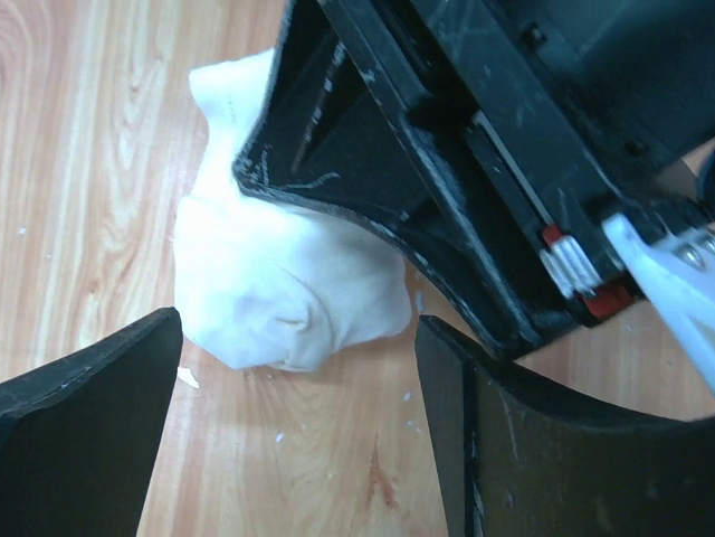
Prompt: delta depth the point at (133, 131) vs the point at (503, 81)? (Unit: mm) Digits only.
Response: 115

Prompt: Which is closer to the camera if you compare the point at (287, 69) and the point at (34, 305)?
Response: point at (287, 69)

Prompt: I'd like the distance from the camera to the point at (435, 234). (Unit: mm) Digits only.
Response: 108

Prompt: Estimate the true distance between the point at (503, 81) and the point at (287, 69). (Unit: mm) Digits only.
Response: 71

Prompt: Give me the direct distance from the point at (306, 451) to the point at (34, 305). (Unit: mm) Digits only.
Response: 132

